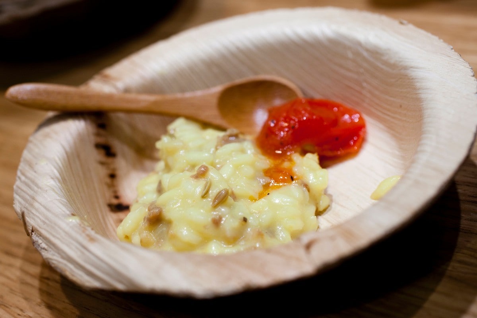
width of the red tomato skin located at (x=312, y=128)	0.021 m.
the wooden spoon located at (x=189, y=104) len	0.125 m.
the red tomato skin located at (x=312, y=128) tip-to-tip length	0.042 m.
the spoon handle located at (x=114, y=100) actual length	0.086 m.
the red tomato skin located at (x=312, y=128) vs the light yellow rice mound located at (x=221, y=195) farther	The red tomato skin.
